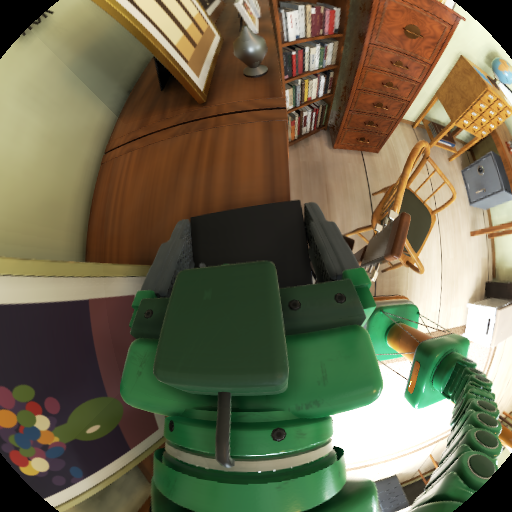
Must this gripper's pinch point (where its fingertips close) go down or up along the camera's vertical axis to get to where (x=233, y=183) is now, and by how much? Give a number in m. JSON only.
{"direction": "up", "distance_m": 0.046}

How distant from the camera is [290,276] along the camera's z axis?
14.0cm

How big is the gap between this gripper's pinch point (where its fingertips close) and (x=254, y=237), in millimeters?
17

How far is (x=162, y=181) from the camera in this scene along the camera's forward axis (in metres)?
0.198

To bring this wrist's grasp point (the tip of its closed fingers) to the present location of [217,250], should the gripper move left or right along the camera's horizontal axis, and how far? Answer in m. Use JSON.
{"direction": "left", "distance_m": 0.023}

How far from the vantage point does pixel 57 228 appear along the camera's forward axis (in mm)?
165

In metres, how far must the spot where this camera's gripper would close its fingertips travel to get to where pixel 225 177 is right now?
0.066

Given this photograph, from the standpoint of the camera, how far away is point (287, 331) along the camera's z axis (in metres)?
0.061

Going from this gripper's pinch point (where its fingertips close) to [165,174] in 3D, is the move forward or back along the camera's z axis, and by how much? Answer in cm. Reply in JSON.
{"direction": "forward", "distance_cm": 4.2}

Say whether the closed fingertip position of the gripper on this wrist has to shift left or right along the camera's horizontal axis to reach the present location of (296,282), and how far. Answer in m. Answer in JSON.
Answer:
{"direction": "right", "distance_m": 0.037}

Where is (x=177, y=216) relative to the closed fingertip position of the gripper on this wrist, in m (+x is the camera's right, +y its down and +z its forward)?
(-0.076, -0.016, 0.035)

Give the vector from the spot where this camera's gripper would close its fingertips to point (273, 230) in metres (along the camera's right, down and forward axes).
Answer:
(0.020, 0.007, -0.012)

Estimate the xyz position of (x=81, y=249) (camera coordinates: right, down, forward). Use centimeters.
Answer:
(-26.5, -1.0, 21.2)

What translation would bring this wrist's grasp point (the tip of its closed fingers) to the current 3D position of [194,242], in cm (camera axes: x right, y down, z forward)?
(-4.2, 1.5, -0.6)

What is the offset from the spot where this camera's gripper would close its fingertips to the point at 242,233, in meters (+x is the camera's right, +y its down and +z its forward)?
(-0.003, 0.009, -0.010)

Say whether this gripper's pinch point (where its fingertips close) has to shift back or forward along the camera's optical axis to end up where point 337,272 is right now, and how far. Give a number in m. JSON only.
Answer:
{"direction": "back", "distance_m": 0.067}

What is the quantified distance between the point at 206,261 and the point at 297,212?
79mm

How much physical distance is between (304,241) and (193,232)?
0.087 m

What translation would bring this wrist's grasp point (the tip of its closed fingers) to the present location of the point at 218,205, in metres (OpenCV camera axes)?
(-0.030, -0.024, 0.028)

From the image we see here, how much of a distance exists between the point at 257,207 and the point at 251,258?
1.55 inches
